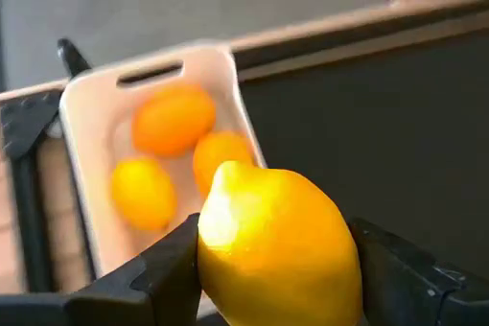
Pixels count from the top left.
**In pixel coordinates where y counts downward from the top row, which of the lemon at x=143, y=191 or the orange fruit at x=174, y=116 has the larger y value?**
the lemon

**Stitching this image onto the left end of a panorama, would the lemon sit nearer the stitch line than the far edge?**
no

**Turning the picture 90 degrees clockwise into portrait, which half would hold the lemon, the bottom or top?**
top

